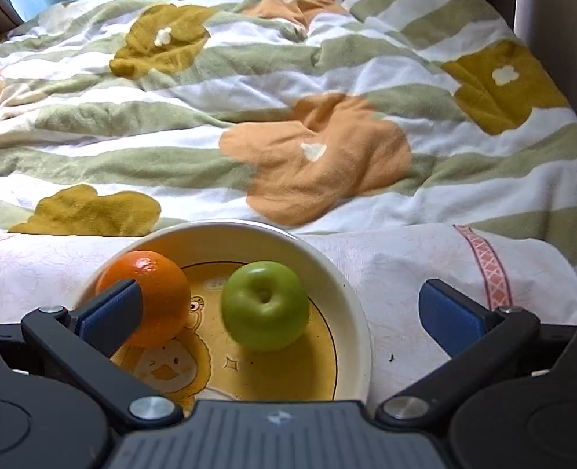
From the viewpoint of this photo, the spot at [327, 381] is 25.1 cm away.
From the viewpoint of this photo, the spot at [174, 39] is 82.1 cm away.
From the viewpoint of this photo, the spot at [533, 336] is 8.1 cm away.
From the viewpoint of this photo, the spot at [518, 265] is 28.2 cm away.
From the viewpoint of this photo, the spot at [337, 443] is 5.4 cm away.
